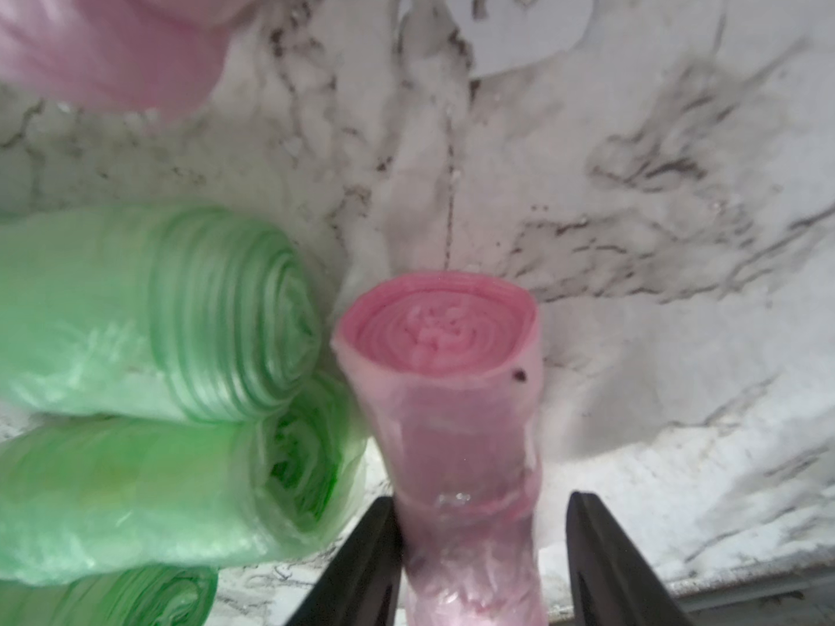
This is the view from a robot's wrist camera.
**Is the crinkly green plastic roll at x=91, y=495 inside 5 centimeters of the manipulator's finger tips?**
no

